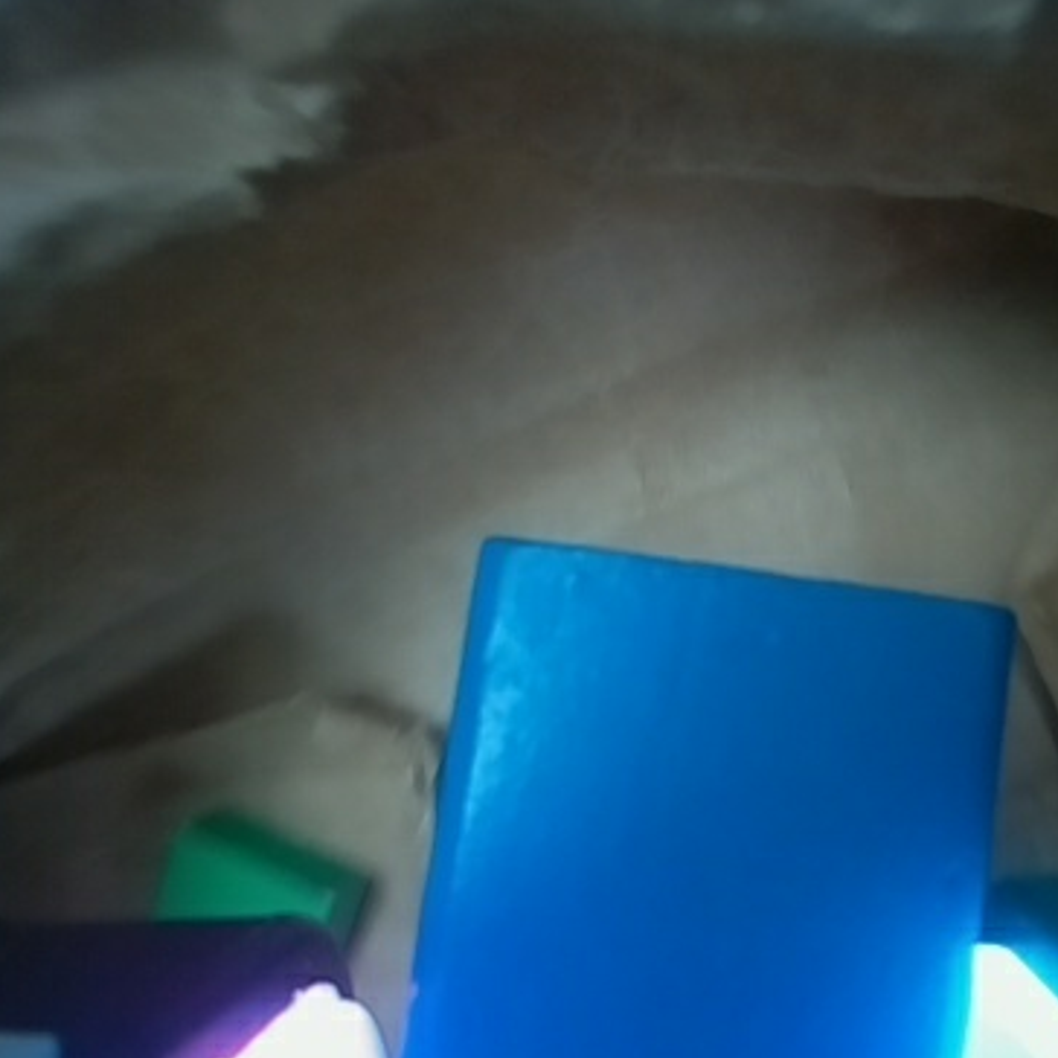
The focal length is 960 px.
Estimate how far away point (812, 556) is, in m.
0.15
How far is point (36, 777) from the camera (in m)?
0.17
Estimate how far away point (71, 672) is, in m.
0.16
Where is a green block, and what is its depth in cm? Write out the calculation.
Pixel: (233, 870)
Opposite edges: (170, 863), (366, 885)
Size in the image = sqrt((366 - 170)^2 + (885 - 863)^2) = 197 px
Actual size: about 3.3 cm
Distance from the camera = focal length * actual size / size in the image = 960 * 3.3 / 197 = 16.1 cm
